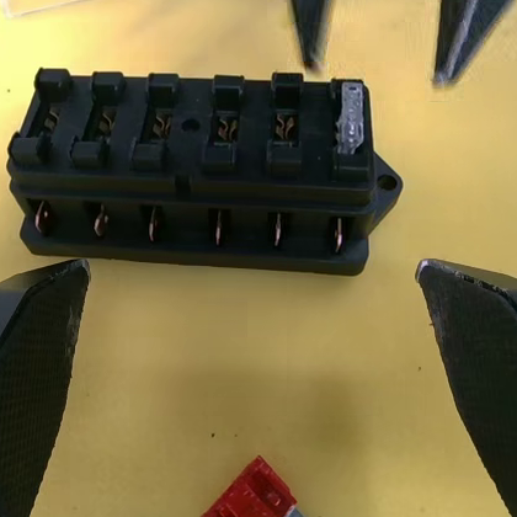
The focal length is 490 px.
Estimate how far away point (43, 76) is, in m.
0.139
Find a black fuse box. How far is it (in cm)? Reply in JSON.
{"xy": [223, 170], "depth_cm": 12.3}
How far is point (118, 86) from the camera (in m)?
0.138
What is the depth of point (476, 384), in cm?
8.0
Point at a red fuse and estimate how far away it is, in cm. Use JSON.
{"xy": [259, 504], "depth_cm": 11.1}
